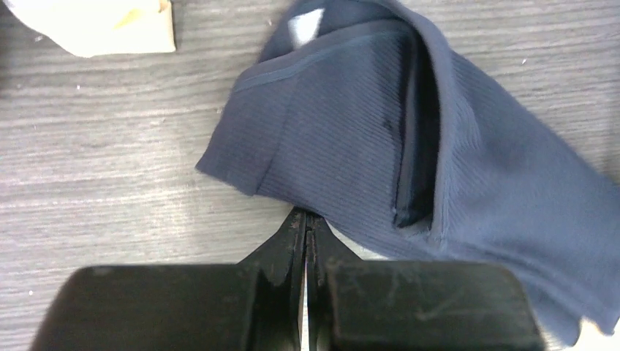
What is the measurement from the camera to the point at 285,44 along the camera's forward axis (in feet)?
0.433

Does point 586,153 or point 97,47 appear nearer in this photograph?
point 97,47

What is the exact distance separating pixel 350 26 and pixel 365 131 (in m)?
0.045

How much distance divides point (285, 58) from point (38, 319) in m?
0.175

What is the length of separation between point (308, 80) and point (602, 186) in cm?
15.2

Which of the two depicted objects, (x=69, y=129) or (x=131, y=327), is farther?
(x=69, y=129)

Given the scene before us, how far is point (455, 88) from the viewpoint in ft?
0.455

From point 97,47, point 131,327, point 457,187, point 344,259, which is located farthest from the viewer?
point 457,187

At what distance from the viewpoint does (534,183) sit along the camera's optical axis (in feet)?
0.479

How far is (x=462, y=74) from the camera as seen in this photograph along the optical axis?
13.8cm

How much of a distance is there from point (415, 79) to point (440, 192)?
51mm

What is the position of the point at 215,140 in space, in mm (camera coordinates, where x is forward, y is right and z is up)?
(134, -40, 16)

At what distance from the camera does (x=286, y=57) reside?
0.133m

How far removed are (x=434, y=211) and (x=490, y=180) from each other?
3.0cm

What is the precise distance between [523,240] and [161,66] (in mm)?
182

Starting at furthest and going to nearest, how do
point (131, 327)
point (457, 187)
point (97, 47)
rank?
point (457, 187) > point (97, 47) > point (131, 327)

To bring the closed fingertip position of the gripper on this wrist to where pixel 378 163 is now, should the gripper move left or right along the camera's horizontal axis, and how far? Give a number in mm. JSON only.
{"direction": "right", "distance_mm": 34}

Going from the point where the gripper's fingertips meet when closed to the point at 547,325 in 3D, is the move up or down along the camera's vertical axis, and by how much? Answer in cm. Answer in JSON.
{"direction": "down", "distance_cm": 6.1}

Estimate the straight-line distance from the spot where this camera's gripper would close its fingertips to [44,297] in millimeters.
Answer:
134

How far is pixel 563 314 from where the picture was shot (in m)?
0.167

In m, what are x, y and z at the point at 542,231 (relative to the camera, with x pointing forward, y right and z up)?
(0.150, 0.112, -0.026)

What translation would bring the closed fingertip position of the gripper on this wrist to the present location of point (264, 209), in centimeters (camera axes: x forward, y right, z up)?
(0.0, -1.9, 0.3)

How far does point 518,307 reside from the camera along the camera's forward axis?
0.104 ft

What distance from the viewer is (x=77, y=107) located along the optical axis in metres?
0.132

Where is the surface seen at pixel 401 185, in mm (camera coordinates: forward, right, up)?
(147, 42, -4)

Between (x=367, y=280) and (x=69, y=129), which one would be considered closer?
(x=367, y=280)

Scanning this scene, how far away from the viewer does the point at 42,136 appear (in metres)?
0.134
